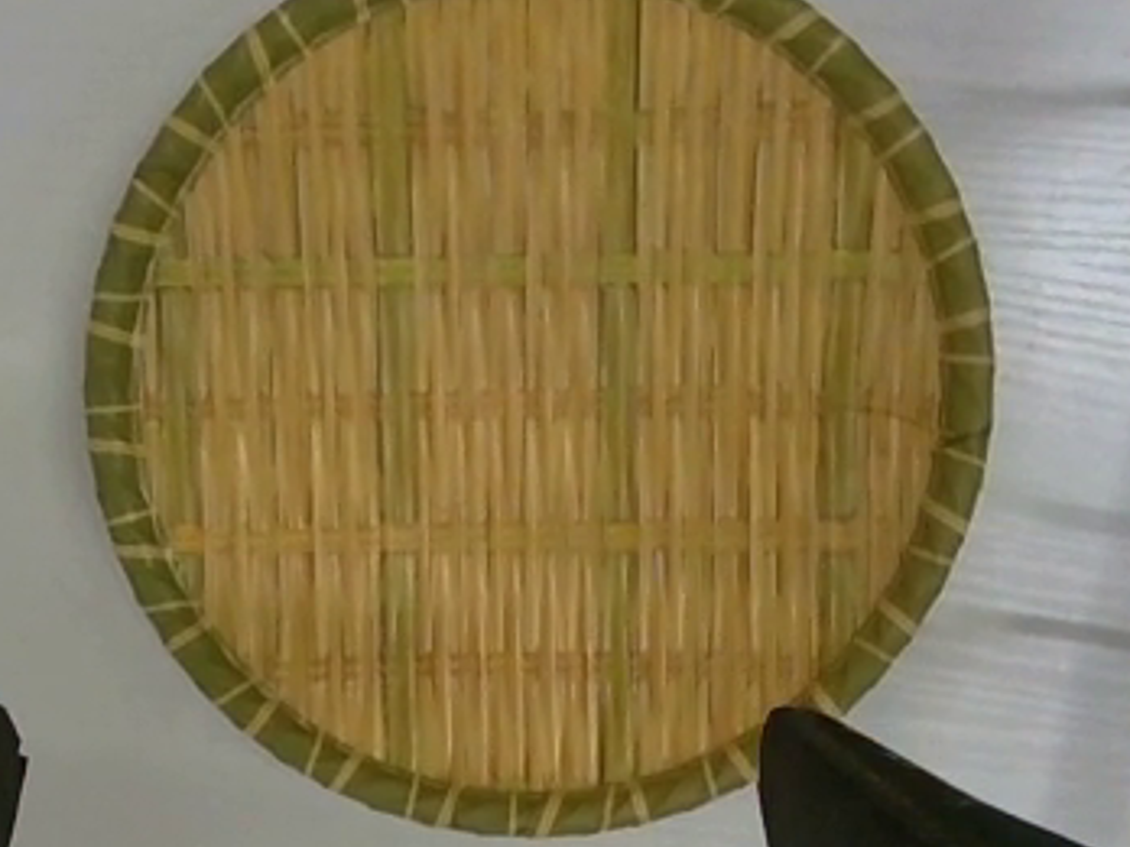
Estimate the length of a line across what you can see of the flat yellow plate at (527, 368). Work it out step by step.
Physical size ≈ 17.7 cm
Opposite edges: (86, 378), (991, 378)
Size in the image = 991 − 86 = 905 px
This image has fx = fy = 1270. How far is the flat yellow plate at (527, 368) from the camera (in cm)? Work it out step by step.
Distance from the camera = focal length × physical size ÷ size in the image = 1270 × 17.7 ÷ 905 = 24.8 cm
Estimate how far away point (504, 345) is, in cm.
25.9
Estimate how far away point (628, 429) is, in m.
0.261
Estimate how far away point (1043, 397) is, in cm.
26.4
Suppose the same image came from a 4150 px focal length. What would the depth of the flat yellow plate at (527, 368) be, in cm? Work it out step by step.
Distance from the camera = focal length × physical size ÷ size in the image = 4150 × 17.7 ÷ 905 = 81.2 cm
